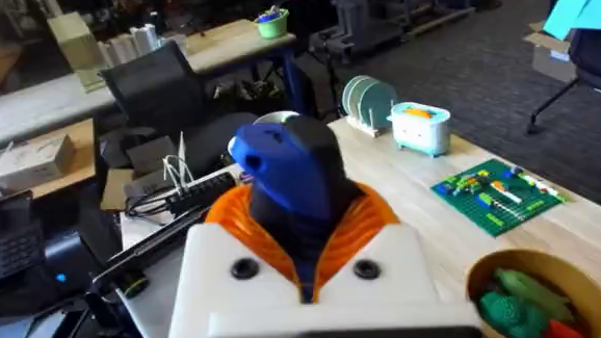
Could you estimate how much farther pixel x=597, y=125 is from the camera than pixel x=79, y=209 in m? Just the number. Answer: 0.88
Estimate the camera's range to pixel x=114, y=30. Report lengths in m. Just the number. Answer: 3.50
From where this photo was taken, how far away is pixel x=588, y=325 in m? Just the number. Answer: 0.44
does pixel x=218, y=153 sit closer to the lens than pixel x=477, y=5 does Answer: Yes.
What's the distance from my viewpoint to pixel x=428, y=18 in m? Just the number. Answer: 4.34
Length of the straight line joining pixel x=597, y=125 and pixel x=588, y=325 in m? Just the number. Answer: 2.34
